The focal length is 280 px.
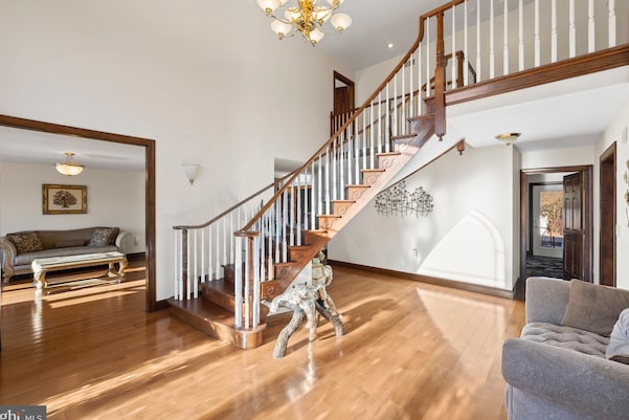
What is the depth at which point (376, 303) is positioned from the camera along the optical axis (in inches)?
166

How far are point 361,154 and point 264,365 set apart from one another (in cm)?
342

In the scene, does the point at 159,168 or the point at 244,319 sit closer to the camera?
the point at 244,319

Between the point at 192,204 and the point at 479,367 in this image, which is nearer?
the point at 479,367

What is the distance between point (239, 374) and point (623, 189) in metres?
3.99

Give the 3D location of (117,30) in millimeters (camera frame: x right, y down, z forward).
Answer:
(-2423, -2202, 3367)

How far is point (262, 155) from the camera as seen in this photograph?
498 cm

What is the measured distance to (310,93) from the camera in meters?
5.98

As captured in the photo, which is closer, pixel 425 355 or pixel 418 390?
pixel 418 390

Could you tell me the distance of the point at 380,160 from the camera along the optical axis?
361 cm

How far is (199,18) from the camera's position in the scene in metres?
4.14

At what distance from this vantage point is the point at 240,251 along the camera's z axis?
2883 mm

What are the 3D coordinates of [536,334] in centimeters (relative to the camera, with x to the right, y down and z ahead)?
(158, 89, 206)

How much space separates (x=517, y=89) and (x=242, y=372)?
3.51 meters

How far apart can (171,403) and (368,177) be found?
9.64 feet

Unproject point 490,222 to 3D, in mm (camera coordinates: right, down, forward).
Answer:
(2907, 203, 4734)

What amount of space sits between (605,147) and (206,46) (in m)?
5.56

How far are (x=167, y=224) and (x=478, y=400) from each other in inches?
151

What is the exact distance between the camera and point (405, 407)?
6.55ft

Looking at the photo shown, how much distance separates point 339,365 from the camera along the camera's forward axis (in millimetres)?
2520

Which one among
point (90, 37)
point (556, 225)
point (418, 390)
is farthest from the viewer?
point (556, 225)

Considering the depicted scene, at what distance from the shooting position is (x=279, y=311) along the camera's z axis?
3.56 meters

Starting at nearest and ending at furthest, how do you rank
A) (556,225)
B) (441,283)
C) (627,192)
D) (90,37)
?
(627,192) < (90,37) < (441,283) < (556,225)
